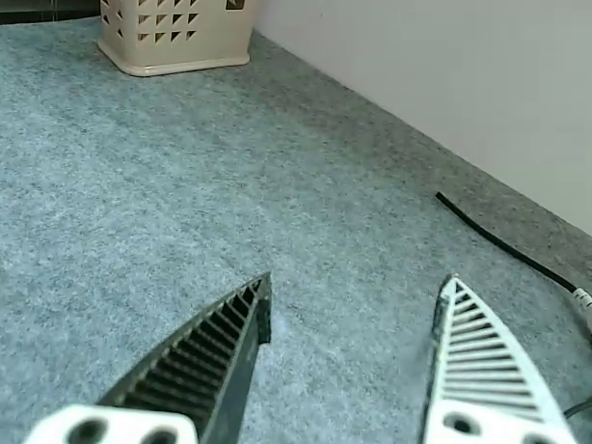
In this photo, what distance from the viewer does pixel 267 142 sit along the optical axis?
1.195 ft

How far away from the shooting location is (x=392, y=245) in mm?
315

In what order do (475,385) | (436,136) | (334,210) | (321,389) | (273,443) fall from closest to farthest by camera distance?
(475,385)
(273,443)
(321,389)
(334,210)
(436,136)

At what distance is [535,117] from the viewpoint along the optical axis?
40.0cm

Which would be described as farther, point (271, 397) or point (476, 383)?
point (271, 397)

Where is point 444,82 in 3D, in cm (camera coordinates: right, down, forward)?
(14.6, -13.7, 43.3)

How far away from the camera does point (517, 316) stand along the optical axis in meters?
0.300

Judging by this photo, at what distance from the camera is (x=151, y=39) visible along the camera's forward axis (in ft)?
1.187

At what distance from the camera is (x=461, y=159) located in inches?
17.47

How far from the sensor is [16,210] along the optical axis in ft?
0.795

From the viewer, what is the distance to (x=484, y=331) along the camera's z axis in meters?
0.097

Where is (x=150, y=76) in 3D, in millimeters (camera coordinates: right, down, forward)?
(-128, -128, 385)

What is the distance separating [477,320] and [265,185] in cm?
23.6

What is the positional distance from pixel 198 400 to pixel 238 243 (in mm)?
190

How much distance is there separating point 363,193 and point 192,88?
180 mm

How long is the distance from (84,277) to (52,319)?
2.7 centimetres

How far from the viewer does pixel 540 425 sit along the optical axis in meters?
0.074

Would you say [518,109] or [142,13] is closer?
[142,13]

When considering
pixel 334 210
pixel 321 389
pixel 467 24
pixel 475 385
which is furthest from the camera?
pixel 467 24

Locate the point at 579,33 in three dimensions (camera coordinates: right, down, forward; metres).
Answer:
(0.232, -0.154, 0.358)

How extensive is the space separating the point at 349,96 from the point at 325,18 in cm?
8.8

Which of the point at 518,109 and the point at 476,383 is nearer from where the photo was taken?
the point at 476,383

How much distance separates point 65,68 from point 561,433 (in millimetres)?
400
